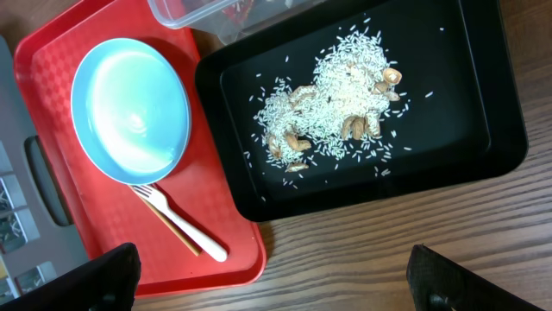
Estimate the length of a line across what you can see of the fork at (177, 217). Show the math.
True size ≈ 15.5 cm
Edge pixels: (140, 186), (226, 258)
Size in pixels = sqrt((226 - 140)^2 + (258 - 186)^2) = 112 px
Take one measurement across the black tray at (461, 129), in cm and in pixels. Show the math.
True size ≈ 27.4 cm
Edge pixels: (211, 128), (510, 69)
Size in pixels = sqrt((510 - 211)^2 + (128 - 69)^2) = 305 px
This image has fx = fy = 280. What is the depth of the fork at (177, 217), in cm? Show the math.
Depth = focal length * true size / size in pixels = 280 * 15.5 / 112 = 38.8 cm
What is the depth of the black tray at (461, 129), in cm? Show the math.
Depth = focal length * true size / size in pixels = 280 * 27.4 / 305 = 25.2 cm
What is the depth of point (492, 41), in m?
0.226
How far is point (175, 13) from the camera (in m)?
0.229
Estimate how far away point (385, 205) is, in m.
0.303
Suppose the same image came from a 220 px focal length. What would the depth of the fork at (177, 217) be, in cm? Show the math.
Depth = focal length * true size / size in pixels = 220 * 15.5 / 112 = 30.4 cm
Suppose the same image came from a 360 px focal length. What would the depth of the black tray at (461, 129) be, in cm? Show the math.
Depth = focal length * true size / size in pixels = 360 * 27.4 / 305 = 32.3 cm
